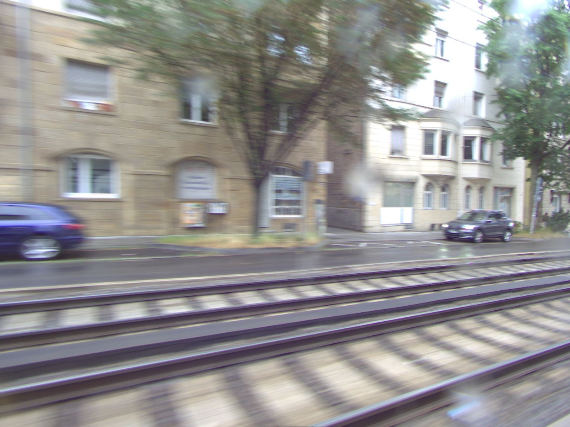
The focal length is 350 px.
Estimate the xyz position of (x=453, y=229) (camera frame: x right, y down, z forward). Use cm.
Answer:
(877, 79, 1783)

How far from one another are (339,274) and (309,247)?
193 inches

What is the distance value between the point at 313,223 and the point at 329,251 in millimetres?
3962

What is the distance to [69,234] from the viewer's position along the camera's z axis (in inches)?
378

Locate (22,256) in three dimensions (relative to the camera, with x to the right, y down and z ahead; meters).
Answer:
(-7.00, 1.11, 9.73)

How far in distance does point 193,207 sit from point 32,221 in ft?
22.0

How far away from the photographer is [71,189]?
45.6 ft

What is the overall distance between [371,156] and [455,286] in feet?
47.1

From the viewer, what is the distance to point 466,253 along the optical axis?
1263 centimetres

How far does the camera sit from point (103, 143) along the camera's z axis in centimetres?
1393

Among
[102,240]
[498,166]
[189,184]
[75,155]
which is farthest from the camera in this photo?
[498,166]

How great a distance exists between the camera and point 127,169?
47.0 feet

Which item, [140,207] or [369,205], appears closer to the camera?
[140,207]

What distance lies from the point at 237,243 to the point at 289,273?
434cm

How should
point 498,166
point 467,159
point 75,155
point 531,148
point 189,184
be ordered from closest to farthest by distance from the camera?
1. point 75,155
2. point 189,184
3. point 531,148
4. point 467,159
5. point 498,166

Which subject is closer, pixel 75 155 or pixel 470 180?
pixel 75 155

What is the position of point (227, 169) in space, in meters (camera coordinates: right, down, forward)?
(-2.59, -1.94, 16.21)

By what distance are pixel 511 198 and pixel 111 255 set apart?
2871 cm

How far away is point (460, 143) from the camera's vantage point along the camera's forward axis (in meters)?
24.0

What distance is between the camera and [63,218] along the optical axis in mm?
9605

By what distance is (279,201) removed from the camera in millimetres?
21647

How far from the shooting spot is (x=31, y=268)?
9.21 m

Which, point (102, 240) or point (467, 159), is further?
point (467, 159)
